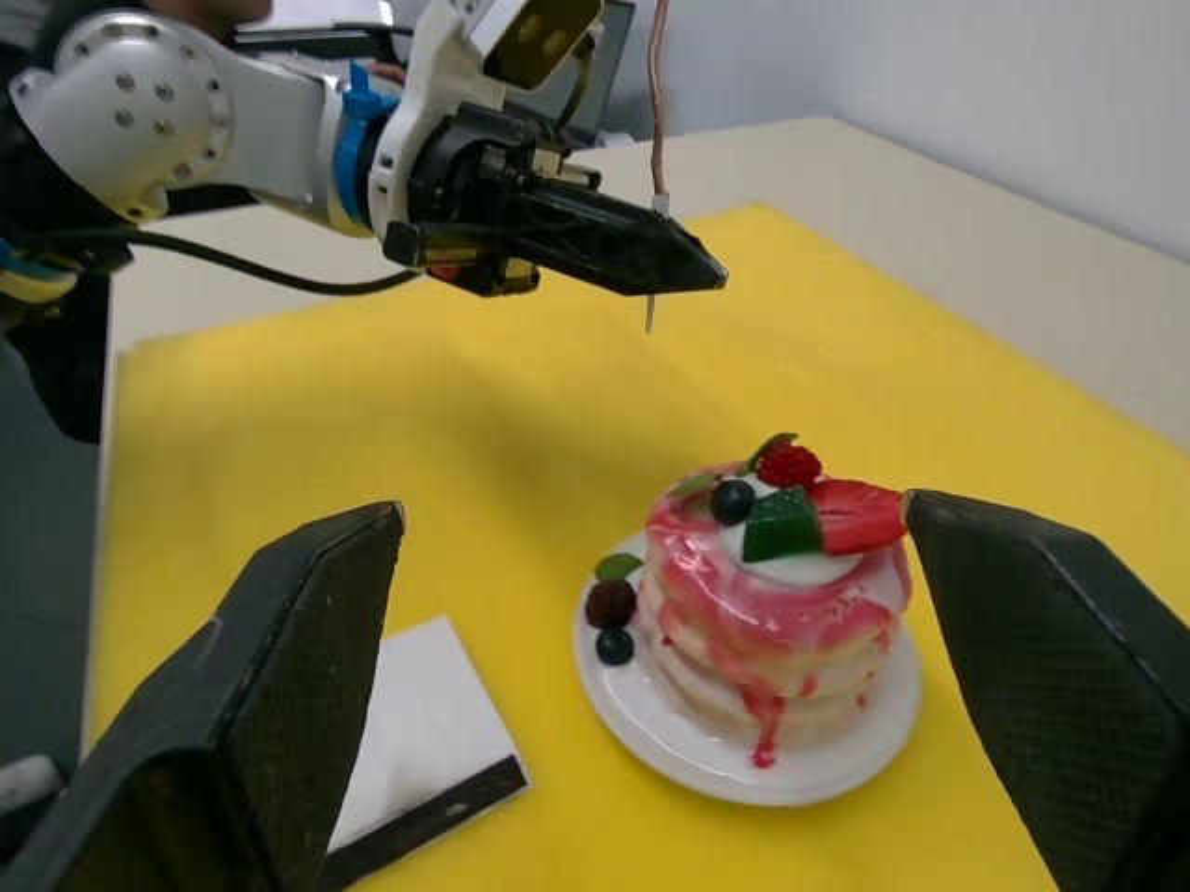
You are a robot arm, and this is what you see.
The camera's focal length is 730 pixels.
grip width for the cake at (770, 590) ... 9cm
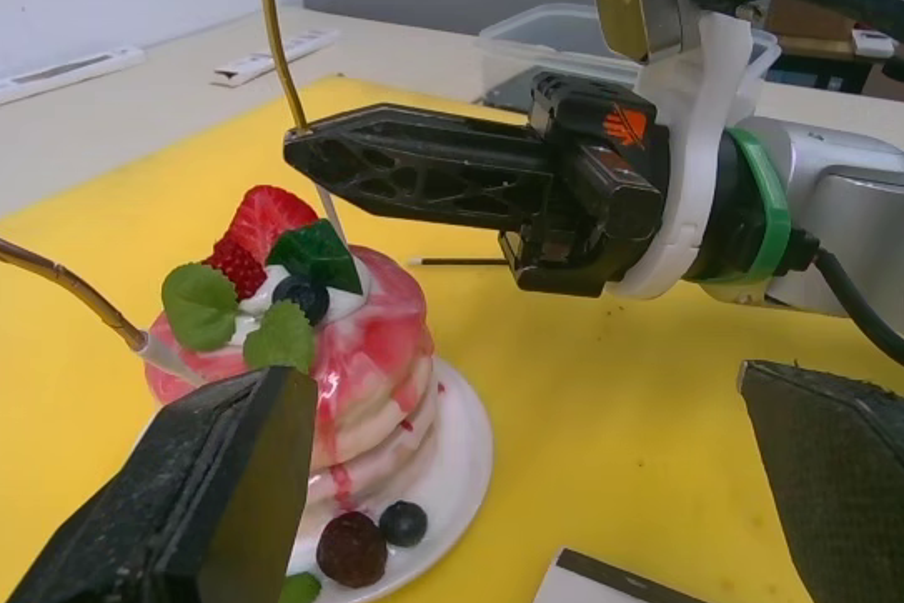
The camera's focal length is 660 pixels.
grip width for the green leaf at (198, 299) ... 2cm
